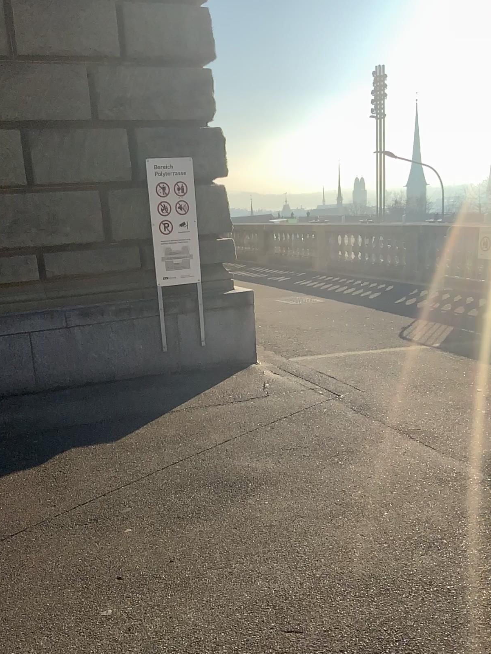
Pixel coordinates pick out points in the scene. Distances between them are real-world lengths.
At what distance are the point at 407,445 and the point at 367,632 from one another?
191 centimetres

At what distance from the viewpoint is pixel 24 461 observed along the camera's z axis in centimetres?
410

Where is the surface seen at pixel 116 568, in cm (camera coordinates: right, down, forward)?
(-56, 106, 281)

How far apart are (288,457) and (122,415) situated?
58.1 inches

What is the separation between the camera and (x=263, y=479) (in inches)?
146

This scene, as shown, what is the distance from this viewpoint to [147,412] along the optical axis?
4961 mm

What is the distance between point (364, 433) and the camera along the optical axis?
4373mm

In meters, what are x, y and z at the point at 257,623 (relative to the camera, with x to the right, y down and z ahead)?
(0.05, 1.11, 2.42)

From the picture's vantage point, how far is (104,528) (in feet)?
10.4

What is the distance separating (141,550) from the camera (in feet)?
9.71

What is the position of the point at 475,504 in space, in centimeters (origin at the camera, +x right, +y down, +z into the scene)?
(109, 84, 311)

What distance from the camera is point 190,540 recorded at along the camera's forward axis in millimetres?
3040

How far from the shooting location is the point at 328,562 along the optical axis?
2.82m

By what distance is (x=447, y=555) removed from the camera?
2835 mm
